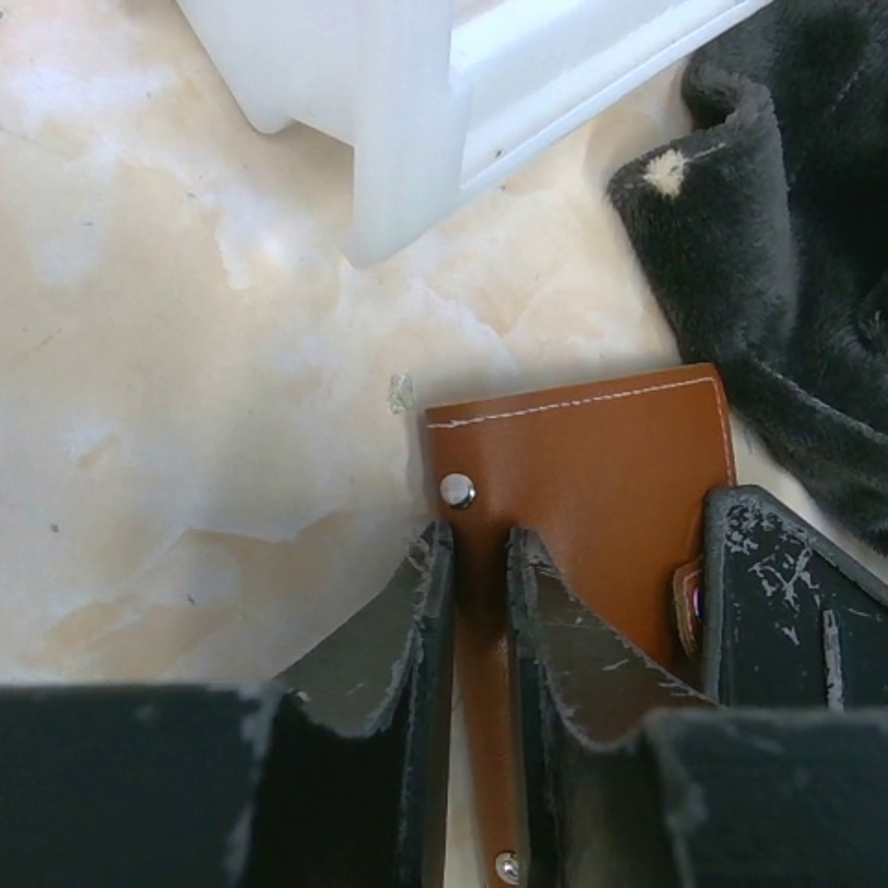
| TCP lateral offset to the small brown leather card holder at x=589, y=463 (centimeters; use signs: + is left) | -2.2 |
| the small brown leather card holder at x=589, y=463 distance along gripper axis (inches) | 0.8 |
